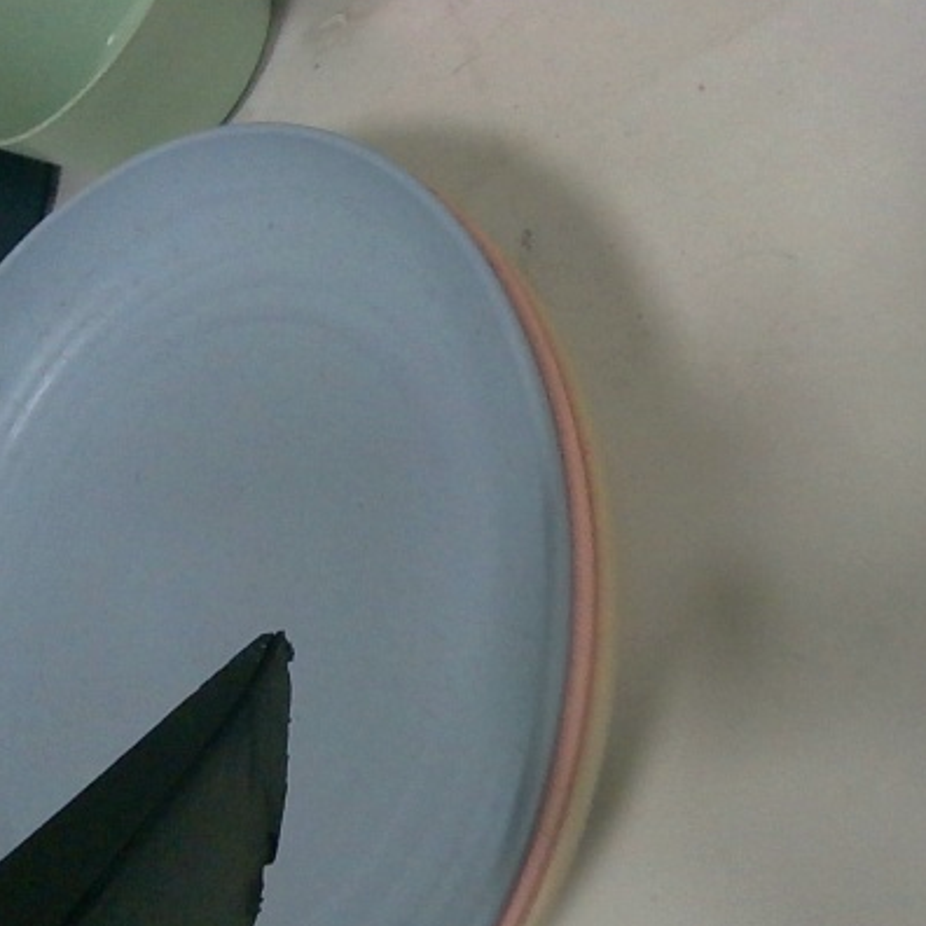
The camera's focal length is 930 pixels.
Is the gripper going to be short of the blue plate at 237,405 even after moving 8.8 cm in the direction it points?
yes
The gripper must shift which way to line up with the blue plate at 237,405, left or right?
From what I can see, left.
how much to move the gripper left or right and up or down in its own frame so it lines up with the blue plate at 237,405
The gripper should go 9.2 cm left and 4.6 cm down.
